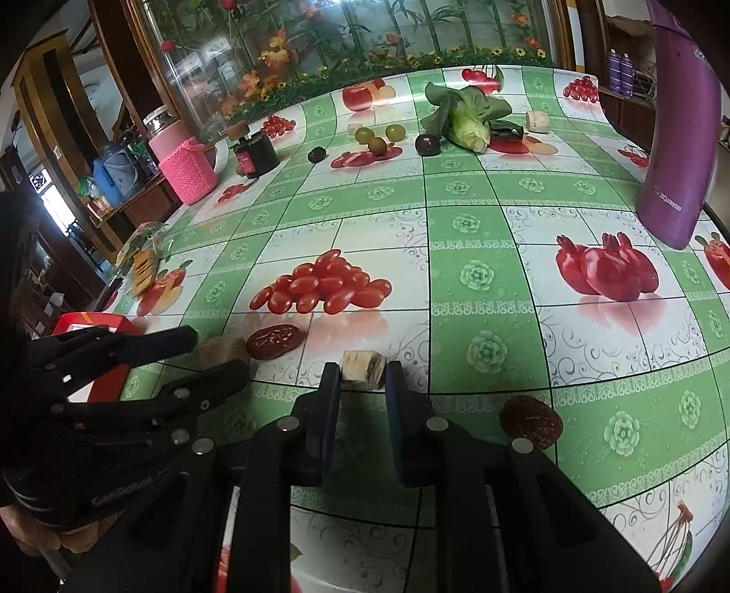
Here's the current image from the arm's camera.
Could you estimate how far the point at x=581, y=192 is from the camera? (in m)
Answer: About 0.175 m
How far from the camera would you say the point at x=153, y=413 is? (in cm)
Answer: About 7.9 cm
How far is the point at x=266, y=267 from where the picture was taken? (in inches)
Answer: About 8.2 in
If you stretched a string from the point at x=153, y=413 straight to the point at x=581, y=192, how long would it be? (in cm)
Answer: About 31.8 cm
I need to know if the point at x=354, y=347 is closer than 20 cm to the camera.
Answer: Yep
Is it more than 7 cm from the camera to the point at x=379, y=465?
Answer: Yep
